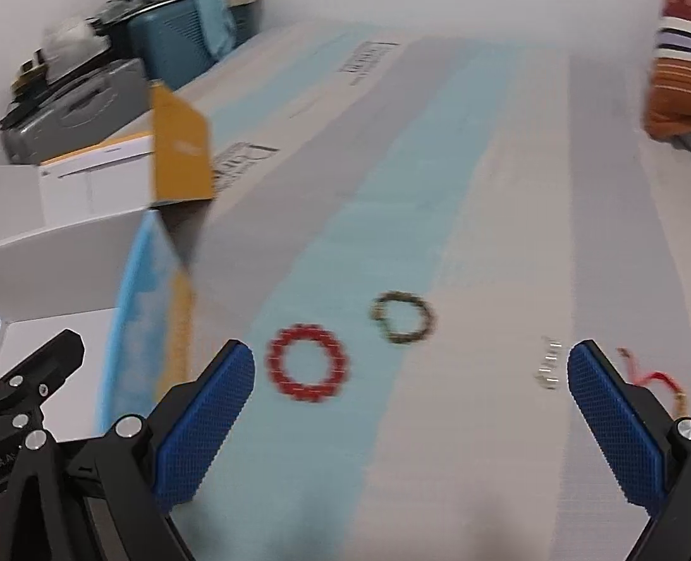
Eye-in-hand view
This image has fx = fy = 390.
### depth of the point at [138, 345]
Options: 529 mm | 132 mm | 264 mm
264 mm

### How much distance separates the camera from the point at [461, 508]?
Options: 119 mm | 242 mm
242 mm

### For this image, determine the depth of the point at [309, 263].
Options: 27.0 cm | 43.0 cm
43.0 cm

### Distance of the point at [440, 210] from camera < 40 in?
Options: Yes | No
Yes

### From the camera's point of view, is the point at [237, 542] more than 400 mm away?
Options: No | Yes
No

